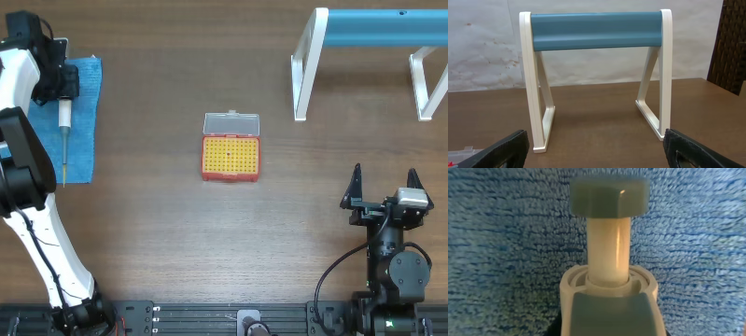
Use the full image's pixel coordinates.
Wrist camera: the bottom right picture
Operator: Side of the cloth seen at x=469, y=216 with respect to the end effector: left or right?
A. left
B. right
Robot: A
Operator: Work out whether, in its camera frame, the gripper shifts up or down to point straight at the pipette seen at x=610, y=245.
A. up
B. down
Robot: A
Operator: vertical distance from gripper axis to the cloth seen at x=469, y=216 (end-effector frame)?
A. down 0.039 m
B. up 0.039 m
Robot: B
